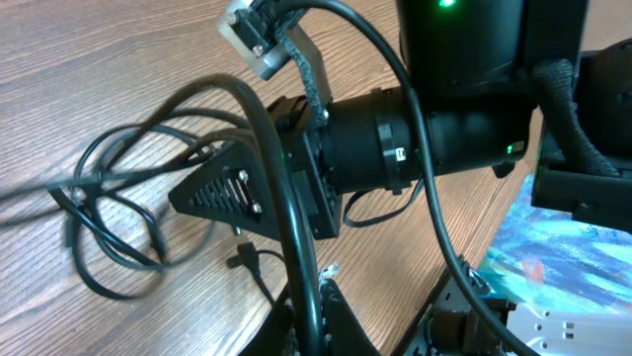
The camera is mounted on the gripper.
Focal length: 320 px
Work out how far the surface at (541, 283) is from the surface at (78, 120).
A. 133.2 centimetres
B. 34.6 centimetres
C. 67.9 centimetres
A. 133.2 centimetres

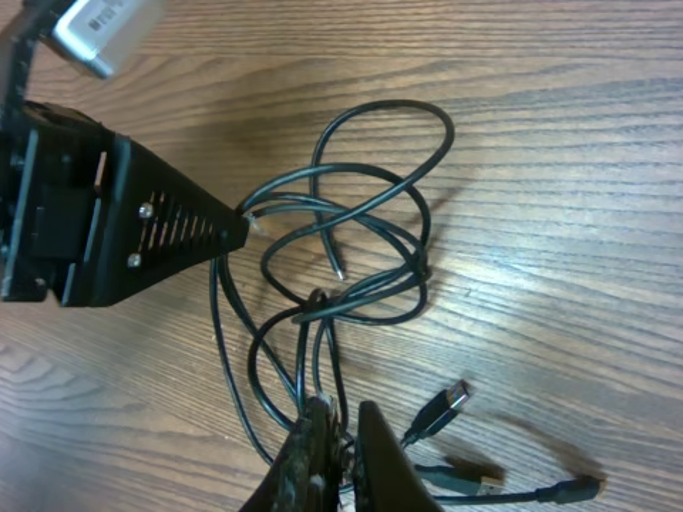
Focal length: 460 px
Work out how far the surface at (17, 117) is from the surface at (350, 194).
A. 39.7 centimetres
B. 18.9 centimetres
B. 18.9 centimetres

